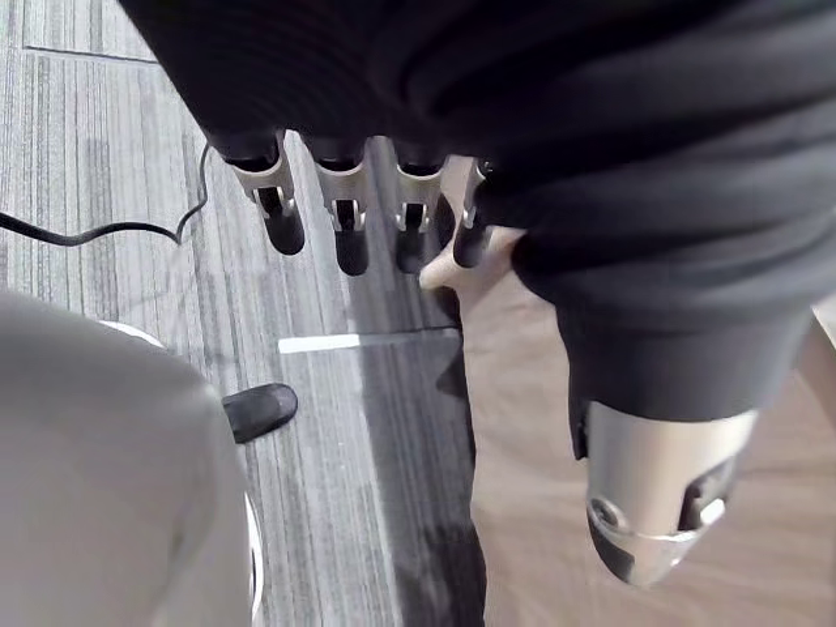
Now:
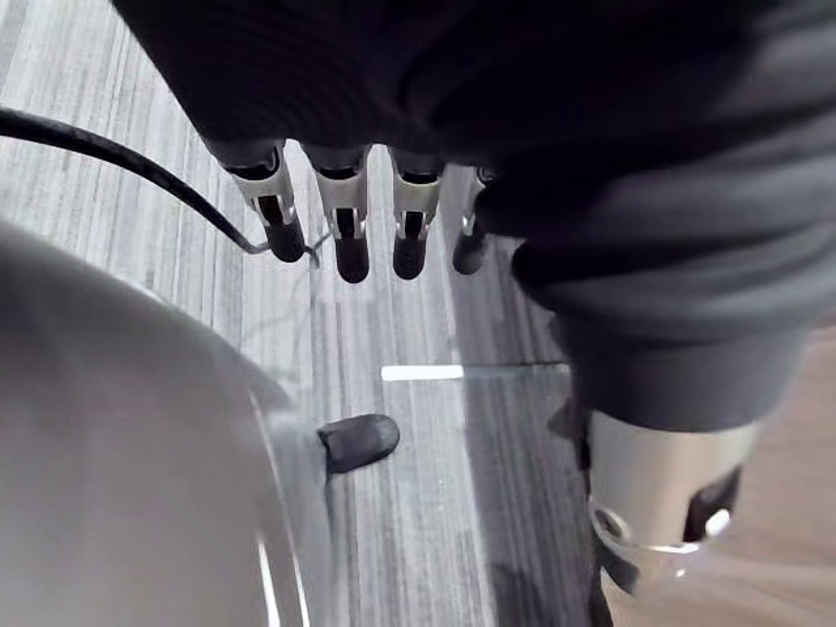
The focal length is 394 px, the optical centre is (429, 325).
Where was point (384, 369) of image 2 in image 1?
[281, 341]
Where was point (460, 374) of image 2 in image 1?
[356, 342]
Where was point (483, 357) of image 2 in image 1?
[378, 325]
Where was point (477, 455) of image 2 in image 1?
[374, 416]
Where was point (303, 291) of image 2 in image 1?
[187, 265]
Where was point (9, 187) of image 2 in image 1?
out of view
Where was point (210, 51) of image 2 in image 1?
on the gripper
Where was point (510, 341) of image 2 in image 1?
[404, 310]
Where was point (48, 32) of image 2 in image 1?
out of view
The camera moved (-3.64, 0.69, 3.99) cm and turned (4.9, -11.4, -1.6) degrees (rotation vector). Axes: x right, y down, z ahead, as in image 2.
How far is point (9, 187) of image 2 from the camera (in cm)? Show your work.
Same point in image 1: out of view, so can't triangulate
Depth by eye: about 54.5 cm
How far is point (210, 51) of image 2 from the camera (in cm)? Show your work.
Same point in image 1: it moves with the camera, so can't triangulate
Depth by eye: about 6.5 cm
